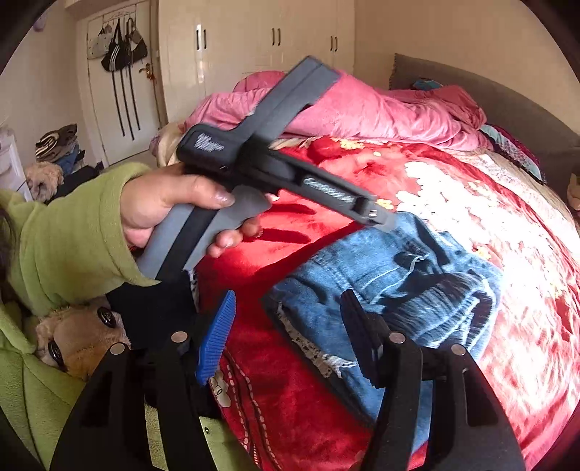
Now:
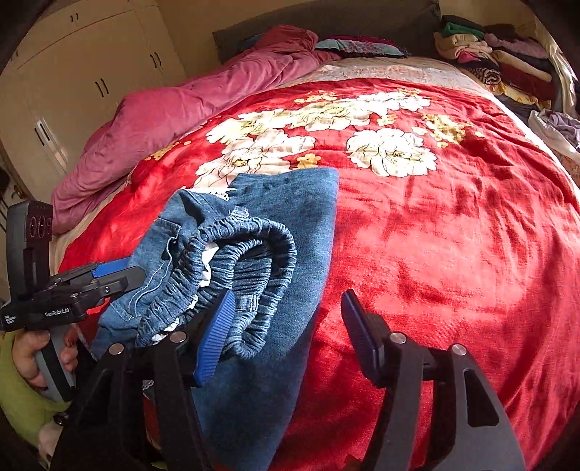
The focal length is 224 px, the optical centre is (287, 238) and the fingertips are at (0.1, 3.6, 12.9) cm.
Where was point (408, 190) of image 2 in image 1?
[523, 314]
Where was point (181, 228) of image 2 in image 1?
[428, 254]
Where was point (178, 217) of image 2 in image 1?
[417, 240]
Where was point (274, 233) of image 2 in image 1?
[488, 302]
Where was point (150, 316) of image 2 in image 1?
[419, 315]
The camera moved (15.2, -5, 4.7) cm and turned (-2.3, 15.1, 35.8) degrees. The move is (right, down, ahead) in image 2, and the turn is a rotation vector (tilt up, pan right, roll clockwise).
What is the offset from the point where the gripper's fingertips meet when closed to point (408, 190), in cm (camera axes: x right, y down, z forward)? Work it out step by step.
Match in image 1: (523, 314)
Lens distortion: too large to triangulate
Depth by eye ~ 18.5 cm
Right of the camera ~ 11.4 cm
Down from the camera ~ -4.6 cm
From the fingertips = (right, down, depth) - fingertips = (11.4, -4.6, 18.5) - (0.1, 3.6, 12.9) = (11.3, -8.2, 5.6) cm
Would the fingertips close on that exact spot? no
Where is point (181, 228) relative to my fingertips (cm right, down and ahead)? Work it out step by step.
Match in image 1: (428, 254)
Lens distortion: too large to triangulate
Depth by eye ~ 16.7 cm
Right of the camera ~ -8.6 cm
Down from the camera ~ -0.9 cm
From the fingertips = (right, down, depth) - fingertips = (-8.6, -0.9, 16.7) - (0.1, 3.6, 12.9) = (-8.7, -4.5, 3.8) cm
Would the fingertips close on that exact spot? no
